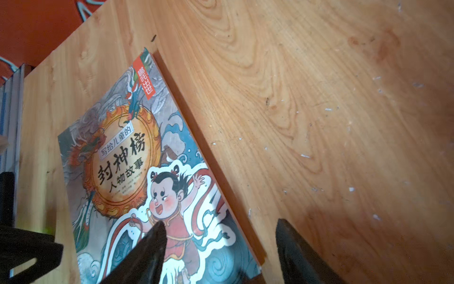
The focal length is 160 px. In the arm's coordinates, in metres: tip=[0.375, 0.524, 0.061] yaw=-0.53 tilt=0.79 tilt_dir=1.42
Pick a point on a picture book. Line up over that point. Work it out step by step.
Picture book: pixel (147, 172)
Spot straight below the gripper: (233, 218)
Error right in the image ≈ -0.088 m
Error up in the image ≈ 0.034 m
Image right, in the arm's axes = (cos(yaw), sin(yaw)) = (cos(-0.53), sin(-0.53)) = (0.863, -0.506)
Image up, in the arm's axes = (-sin(yaw), cos(yaw)) = (0.506, 0.863)
Move = error right · image right + error up · image up = -0.088 · (0.863, -0.506) + 0.034 · (0.506, 0.863) = (-0.059, 0.074) m
New position = tip + move = (0.375, 0.524) + (-0.059, 0.074) = (0.316, 0.598) m
Length of the move = √((-0.059)² + 0.074²) = 0.095 m
Lined up before the move (within 0.02 m)? 0.095 ≥ 0.02, so no
